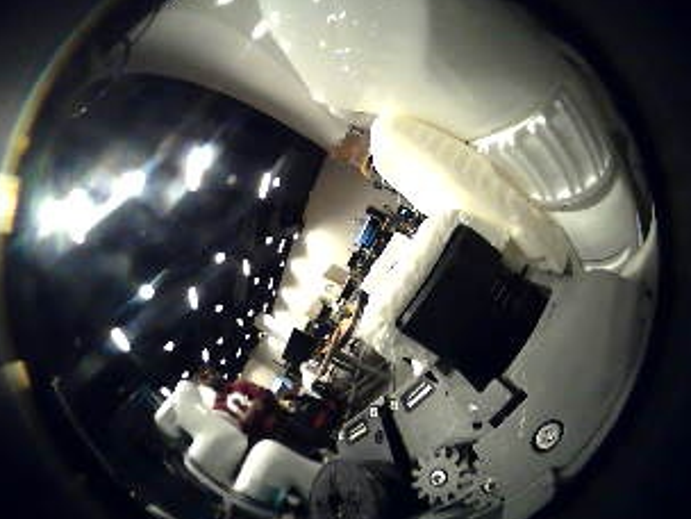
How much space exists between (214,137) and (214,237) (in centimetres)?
208.3

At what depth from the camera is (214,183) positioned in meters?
2.611

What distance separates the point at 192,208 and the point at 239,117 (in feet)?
6.420

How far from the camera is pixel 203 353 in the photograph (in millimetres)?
3761

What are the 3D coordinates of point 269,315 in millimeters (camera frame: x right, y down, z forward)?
(-3231, 2372, 6693)

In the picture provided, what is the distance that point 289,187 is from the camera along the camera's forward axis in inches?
192.05

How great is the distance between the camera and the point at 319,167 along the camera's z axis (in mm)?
5726

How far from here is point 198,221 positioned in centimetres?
263.5

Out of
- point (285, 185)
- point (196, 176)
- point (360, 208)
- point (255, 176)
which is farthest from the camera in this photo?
point (360, 208)

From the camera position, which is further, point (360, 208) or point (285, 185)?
point (360, 208)

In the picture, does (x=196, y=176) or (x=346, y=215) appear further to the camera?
(x=346, y=215)

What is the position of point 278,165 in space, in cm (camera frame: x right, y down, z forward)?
(-176.2, -249.9, 397.9)

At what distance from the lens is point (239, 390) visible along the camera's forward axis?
3.407ft

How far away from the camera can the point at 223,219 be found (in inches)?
126.80

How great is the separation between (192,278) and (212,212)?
5.005 feet

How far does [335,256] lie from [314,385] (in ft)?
15.530

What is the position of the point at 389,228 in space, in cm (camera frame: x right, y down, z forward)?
(114.7, -79.5, 432.2)

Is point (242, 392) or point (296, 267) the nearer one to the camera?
point (242, 392)

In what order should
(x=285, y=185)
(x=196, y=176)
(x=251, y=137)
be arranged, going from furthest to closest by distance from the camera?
(x=285, y=185) → (x=251, y=137) → (x=196, y=176)

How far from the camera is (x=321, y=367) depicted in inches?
56.29

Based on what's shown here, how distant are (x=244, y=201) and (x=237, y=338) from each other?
491.7cm

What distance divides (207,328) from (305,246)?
13.864ft

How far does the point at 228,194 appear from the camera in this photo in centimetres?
305.5
